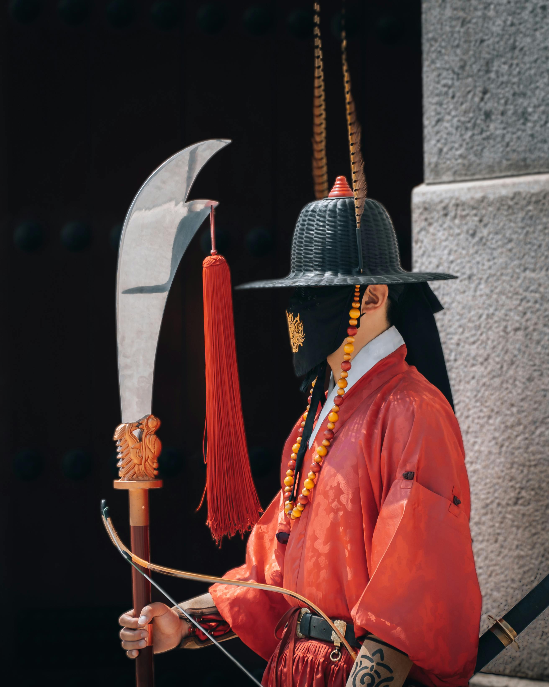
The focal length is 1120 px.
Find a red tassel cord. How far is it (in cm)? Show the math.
Location: (225, 411)
Opposite edges: (213, 251), (231, 535)
Size in pixels = sqrt((231 - 213)^2 + (535 - 251)^2) = 285 px
Actual size: about 35.9 cm
Distance from the camera = focal length * actual size / size in pixels = 1120 * 35.9 / 285 = 141.1 cm
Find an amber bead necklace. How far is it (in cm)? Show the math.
Location: (327, 434)
Opposite edges: (290, 517), (358, 286)
Size in pixels = sqrt((358 - 290)^2 + (517 - 286)^2) = 241 px
Actual size: about 29.1 cm
Distance from the camera = focal length * actual size / size in pixels = 1120 * 29.1 / 241 = 135.2 cm
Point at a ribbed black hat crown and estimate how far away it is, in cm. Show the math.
Location: (340, 247)
Opposite edges: (239, 286), (451, 276)
Size in pixels = sqrt((451 - 239)^2 + (286 - 276)^2) = 212 px
Actual size: about 25.2 cm
Distance from the camera = focal length * actual size / size in pixels = 1120 * 25.2 / 212 = 133.1 cm
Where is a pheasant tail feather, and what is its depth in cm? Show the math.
Location: (353, 140)
Opposite edges: (343, 29), (359, 260)
Size in pixels = sqrt((359 - 343)^2 + (260 - 29)^2) = 232 px
Actual size: about 26.4 cm
Distance from the camera = focal length * actual size / size in pixels = 1120 * 26.4 / 232 = 127.4 cm
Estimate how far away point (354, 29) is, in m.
1.673
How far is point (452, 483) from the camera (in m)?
1.268
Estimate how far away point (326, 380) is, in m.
1.422
